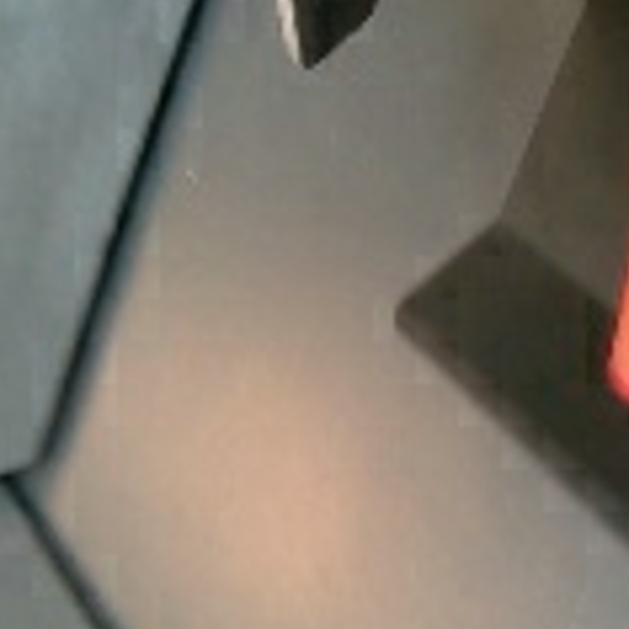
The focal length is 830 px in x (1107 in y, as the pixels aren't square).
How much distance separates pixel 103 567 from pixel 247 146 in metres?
0.134

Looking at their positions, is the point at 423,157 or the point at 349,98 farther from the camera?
the point at 349,98

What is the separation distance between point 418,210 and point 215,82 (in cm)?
10.0

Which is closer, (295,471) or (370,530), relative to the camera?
(370,530)

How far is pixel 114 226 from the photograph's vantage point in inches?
13.42

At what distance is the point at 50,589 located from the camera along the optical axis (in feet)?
1.111

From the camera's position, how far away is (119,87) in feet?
1.071

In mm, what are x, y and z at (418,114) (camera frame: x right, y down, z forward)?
(33, -47, 259)

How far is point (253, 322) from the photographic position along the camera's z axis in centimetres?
29.6

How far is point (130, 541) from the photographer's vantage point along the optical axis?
0.326 meters

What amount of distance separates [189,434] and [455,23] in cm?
14.5

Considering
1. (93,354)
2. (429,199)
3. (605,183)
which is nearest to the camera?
(605,183)

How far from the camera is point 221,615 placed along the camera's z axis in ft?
0.962

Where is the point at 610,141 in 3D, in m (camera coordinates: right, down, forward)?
(0.078, -0.034, 0.211)

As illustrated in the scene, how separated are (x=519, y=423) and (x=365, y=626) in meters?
0.091

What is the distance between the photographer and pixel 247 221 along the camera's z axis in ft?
0.990

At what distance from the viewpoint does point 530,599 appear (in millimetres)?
222

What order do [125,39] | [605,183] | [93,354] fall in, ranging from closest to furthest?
[605,183] < [125,39] < [93,354]

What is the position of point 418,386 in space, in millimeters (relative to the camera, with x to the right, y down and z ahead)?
(32, 16, 251)

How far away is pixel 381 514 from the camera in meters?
0.255

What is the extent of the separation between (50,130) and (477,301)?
0.188 m

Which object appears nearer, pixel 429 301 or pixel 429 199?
pixel 429 301

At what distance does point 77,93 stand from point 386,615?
0.186 metres
